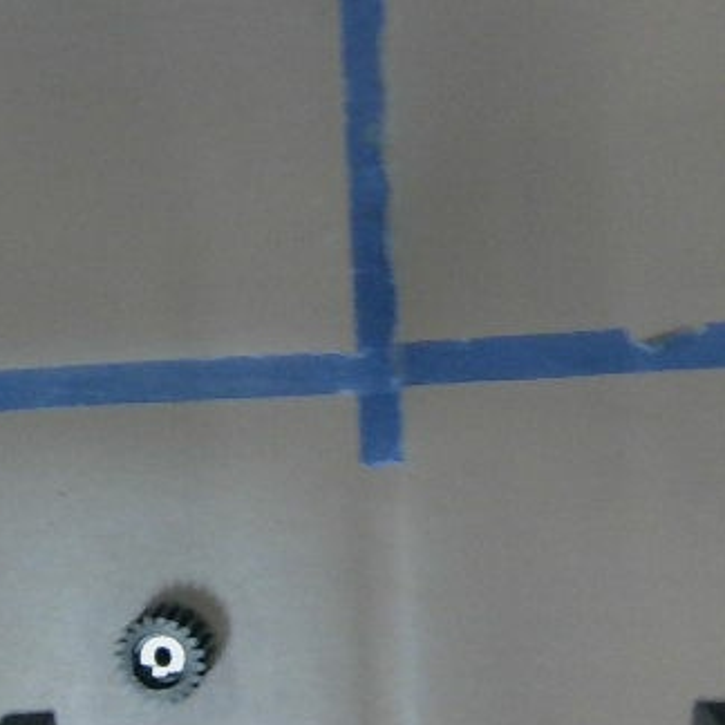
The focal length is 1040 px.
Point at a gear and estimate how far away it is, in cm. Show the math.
Pixel: (164, 647)
Endpoints: (135, 683), (200, 618)
Size in pixels = sqrt((200 - 135)^2 + (683 - 618)^2) = 92 px
True size ≈ 2.3 cm
Distance = focal length * true size / size in pixels = 1040 * 2.3 / 92 = 26.0 cm
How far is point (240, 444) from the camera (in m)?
0.243
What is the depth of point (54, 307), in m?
0.248
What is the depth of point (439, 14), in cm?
23.0
